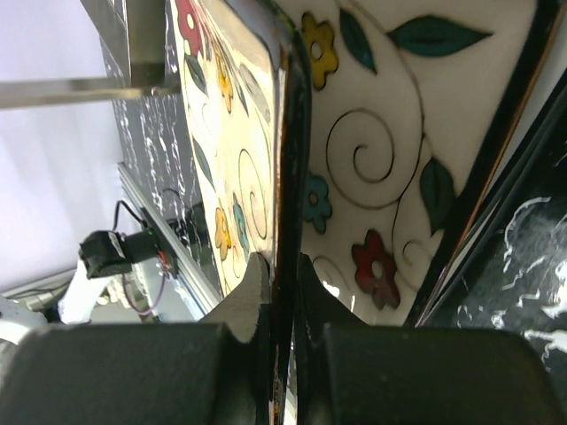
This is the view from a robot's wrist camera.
Prompt: From where this photo was taken, how far away is the held plate at column 221, row 133?
Response: 17.7 cm

Prompt: Please compare point column 520, row 91 and point column 554, row 334 and say which is nearer to the camera.
Response: point column 520, row 91

Prompt: Which has the larger depth value, point column 553, row 128 or point column 44, row 386?
Response: point column 553, row 128

Prompt: what depth is point column 523, row 151 at
Response: 11.5 cm

Prompt: Point column 450, row 104 and the held plate at column 221, row 133: distance?
Response: 10.7 cm

